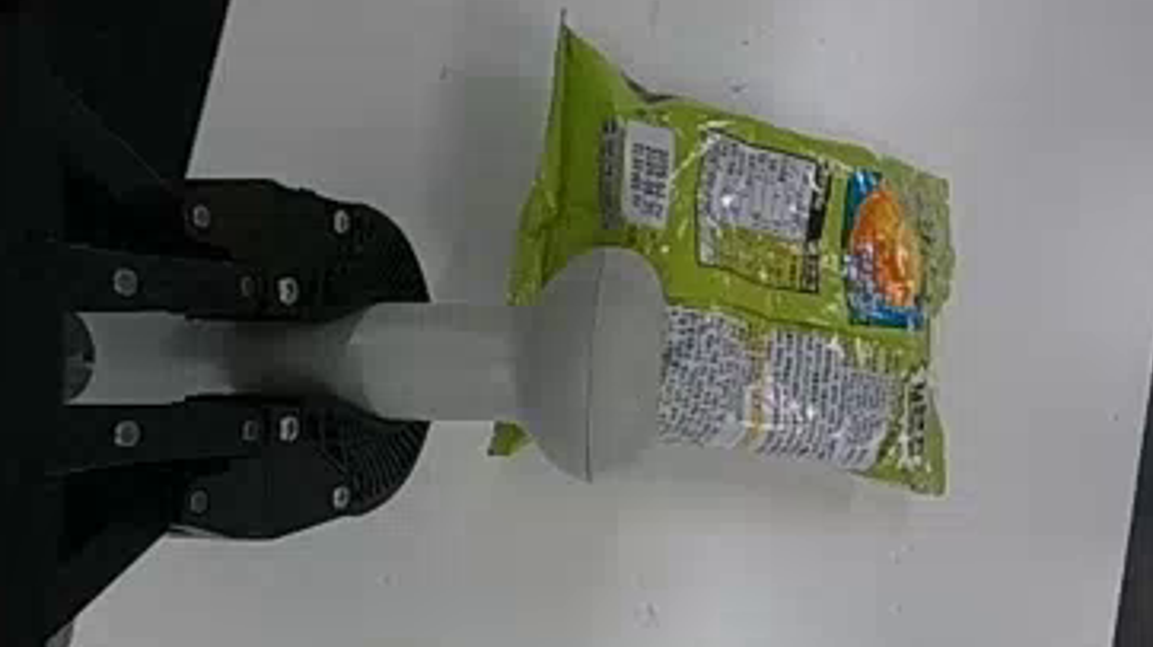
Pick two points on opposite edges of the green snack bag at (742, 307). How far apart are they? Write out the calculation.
Real size ≈ 13.5 cm
Edge pixels: (714, 444), (780, 129)
Size in the image = √((780 − 714)² + (444 − 129)²) = 322 px
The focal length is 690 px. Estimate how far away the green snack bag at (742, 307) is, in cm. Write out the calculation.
Distance = focal length × real size / size in the image = 690 × 13.5 / 322 = 28.9 cm
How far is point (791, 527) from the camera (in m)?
0.359
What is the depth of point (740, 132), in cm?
28.3
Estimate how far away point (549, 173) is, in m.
0.261
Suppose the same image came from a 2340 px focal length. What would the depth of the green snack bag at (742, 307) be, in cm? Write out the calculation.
Distance = focal length × real size / size in the image = 2340 × 13.5 / 322 = 98.1 cm
